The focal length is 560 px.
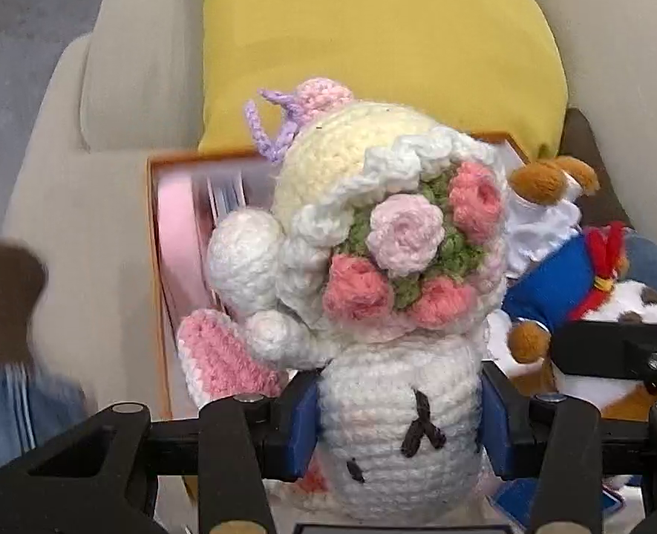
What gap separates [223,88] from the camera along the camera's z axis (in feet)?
1.546

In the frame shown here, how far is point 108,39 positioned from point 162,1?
3.16 inches

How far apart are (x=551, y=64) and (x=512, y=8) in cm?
7.4

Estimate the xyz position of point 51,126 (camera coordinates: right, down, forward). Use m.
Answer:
(-0.332, -0.159, 0.578)

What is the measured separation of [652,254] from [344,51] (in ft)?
1.077

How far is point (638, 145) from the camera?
49.3 centimetres

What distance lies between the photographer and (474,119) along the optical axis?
1.627 feet

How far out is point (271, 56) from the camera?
18.66 inches

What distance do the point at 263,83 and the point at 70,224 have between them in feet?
0.713

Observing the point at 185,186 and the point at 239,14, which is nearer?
the point at 185,186

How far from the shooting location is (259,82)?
1.543ft

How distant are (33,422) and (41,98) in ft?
3.798

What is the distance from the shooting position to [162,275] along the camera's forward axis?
31.3 cm

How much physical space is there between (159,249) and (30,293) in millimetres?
176

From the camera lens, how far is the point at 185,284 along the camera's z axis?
0.316 meters

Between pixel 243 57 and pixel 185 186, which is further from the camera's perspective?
pixel 243 57

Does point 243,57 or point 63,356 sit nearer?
point 63,356

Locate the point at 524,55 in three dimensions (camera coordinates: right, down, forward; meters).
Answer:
(0.199, -0.219, 0.515)

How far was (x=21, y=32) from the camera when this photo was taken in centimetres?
138.6

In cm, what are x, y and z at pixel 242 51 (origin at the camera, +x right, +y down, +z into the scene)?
(-8.3, -19.5, 47.5)

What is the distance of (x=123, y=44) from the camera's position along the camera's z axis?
0.582m
